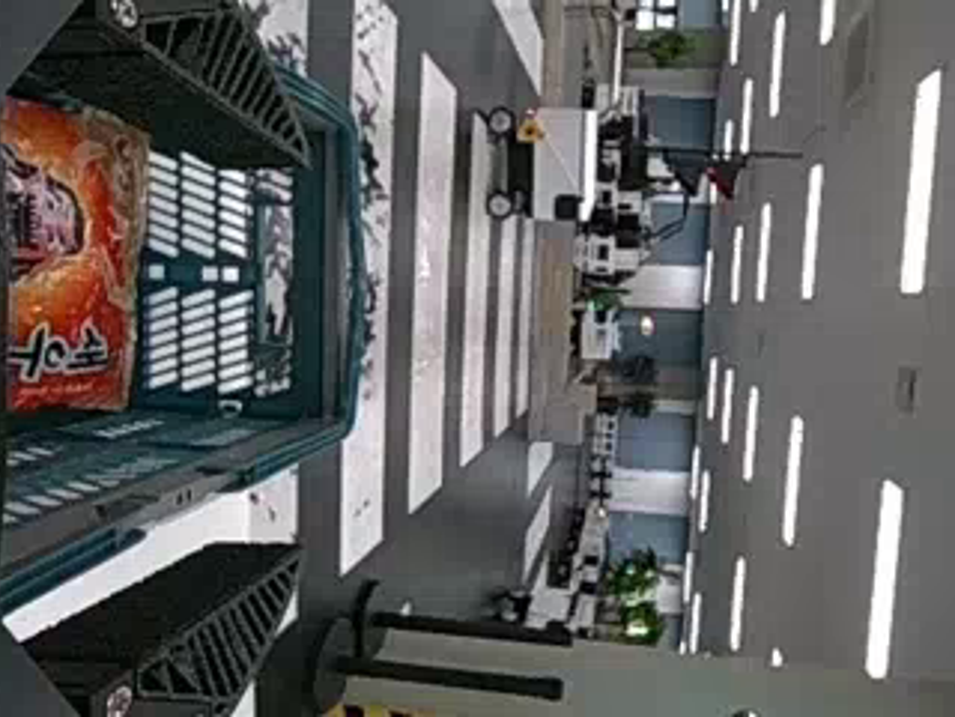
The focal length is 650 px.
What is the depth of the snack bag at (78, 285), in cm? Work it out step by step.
Actual size ≈ 15.2 cm
Edge pixels: (74, 116), (81, 409)
Apparent size = √((81 - 74)² + (409 - 116)²) = 293 px
Depth = focal length × actual size / apparent size = 650 × 15.2 / 293 = 33.7 cm
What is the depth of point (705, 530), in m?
12.026
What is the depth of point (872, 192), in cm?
463.8
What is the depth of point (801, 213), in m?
6.633
